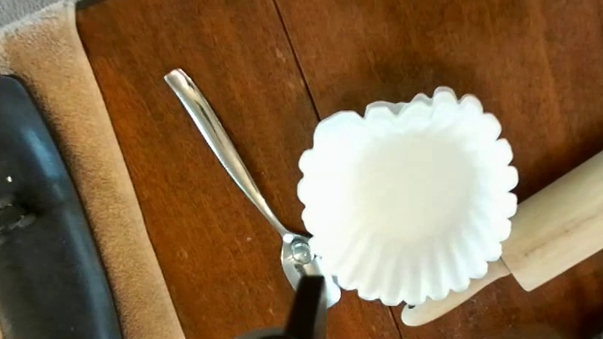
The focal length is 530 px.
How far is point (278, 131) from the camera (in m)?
0.39
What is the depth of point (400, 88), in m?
0.37
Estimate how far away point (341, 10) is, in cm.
35.5
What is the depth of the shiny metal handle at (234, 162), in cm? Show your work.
Real span ~ 14.1 cm
Edges: (172, 70), (283, 235)
Span in the image = sqrt((283 - 172)**2 + (235 - 70)**2) = 199 px
Depth = focal length * real span / span in the image = 530 * 14.1 / 199 = 37.6 cm
